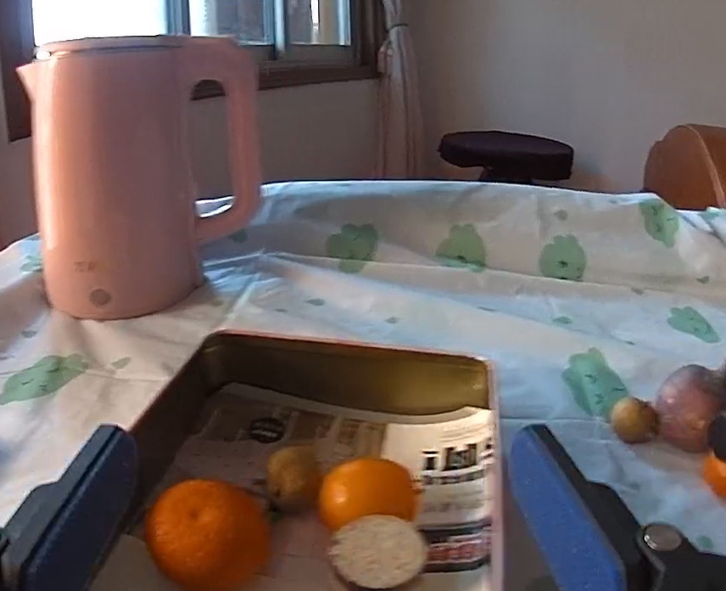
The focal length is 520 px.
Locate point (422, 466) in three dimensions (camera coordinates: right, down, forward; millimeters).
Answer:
(29, 81, 238)

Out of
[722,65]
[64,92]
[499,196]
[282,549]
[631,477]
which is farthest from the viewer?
[722,65]

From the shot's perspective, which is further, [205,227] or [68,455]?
[205,227]

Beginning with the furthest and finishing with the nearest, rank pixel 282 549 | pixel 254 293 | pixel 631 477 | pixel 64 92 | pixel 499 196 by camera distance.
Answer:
pixel 499 196
pixel 254 293
pixel 64 92
pixel 631 477
pixel 282 549

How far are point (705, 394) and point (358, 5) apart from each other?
2.31 meters

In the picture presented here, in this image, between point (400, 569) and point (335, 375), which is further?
point (335, 375)

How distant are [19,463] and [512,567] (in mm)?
246

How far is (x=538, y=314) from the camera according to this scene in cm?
38.0

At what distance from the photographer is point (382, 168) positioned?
243.9 cm

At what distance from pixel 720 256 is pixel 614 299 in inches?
5.58

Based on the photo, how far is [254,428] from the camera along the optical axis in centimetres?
26.1

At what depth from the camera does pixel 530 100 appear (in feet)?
7.64

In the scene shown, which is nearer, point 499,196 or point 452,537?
point 452,537

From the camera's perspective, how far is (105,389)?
0.29 m

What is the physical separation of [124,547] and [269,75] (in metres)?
1.65

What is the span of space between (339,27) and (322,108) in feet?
1.66

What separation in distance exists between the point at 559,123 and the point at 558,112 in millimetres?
55

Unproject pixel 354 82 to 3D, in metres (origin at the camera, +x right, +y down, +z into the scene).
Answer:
(-0.028, -0.917, 2.113)

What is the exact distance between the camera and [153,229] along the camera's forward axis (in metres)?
0.37

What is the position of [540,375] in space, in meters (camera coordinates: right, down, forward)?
(0.112, 0.050, 0.310)

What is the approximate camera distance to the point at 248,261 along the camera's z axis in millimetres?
443

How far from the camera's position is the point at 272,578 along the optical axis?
180 mm

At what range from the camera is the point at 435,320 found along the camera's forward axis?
0.36 metres
